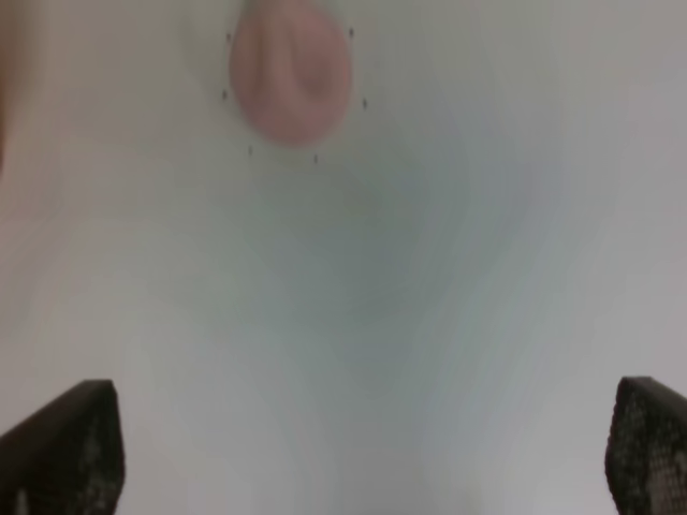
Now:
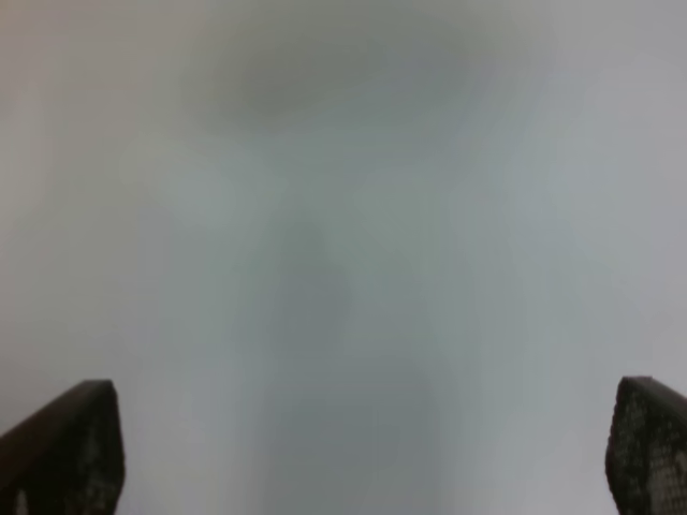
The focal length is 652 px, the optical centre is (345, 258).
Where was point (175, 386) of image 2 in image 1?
out of view
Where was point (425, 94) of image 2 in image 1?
[439, 289]
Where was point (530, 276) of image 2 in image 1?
[546, 466]
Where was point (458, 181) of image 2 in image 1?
[475, 376]
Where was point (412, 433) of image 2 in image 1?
out of view
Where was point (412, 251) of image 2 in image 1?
[433, 447]
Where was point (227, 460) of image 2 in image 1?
out of view
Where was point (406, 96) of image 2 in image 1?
[420, 291]
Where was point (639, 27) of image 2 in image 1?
[659, 204]
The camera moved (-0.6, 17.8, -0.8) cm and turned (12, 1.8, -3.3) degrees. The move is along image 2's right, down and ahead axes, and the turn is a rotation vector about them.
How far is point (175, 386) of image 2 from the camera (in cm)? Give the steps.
Match in image 1: out of view, so can't triangulate
Depth ≈ 31.7 cm
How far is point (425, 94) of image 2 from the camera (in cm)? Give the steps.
Match in image 1: (439, 289)
Lens distortion: small
Without the rotation = (439, 289) rotated by (-12, -1.8, 3.3) degrees = (415, 434)
Shift in y = 434 - 94 = 340 px
Pixels from centre = 434 - 258 = 176 px
Depth = (focal length * move down - pixels from centre * move ahead) / shift = (652 * 17.8 - 176 * (-0.8)) / 340 = (11605.6 - (-140.8)) / 340 = 11746.4 / 340 = 34.5 cm
